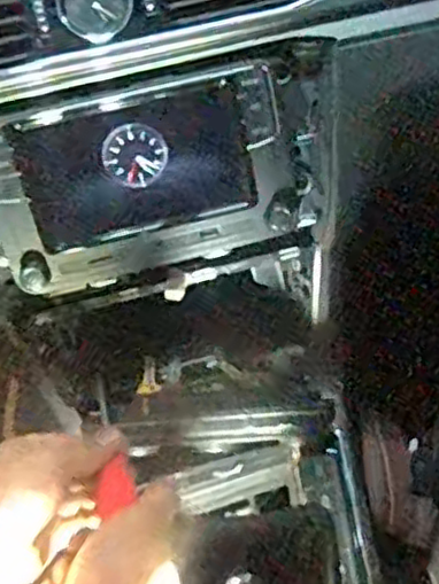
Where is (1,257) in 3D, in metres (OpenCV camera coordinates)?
(-0.155, -0.026, 0.567)

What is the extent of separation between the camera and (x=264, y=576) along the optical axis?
0.482 meters

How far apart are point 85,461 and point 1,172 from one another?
20.8 cm

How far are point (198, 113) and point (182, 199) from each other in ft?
0.204

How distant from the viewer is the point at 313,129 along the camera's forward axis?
54.3 cm

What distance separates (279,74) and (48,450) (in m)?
0.301

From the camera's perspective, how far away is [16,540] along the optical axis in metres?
0.519

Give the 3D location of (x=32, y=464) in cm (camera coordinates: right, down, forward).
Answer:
(-12.1, 11.1, 53.3)

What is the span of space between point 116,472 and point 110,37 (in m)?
0.308

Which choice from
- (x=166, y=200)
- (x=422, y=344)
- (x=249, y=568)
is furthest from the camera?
(x=422, y=344)

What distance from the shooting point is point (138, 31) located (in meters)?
0.507

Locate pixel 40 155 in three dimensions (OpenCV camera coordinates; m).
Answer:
(-0.121, -0.094, 0.528)

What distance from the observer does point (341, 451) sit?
634mm

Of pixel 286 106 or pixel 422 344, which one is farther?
pixel 422 344

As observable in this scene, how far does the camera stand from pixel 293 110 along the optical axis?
535 millimetres

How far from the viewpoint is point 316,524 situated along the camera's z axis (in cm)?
47.6

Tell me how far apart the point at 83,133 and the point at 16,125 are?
4.4 cm

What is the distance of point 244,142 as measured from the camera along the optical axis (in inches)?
21.06

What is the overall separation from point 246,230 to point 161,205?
0.207 feet

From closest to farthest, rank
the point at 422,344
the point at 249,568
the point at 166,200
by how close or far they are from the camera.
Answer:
the point at 249,568
the point at 166,200
the point at 422,344

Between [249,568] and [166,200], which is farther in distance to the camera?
[166,200]

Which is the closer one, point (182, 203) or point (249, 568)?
point (249, 568)

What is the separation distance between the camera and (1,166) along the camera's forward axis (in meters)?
0.526
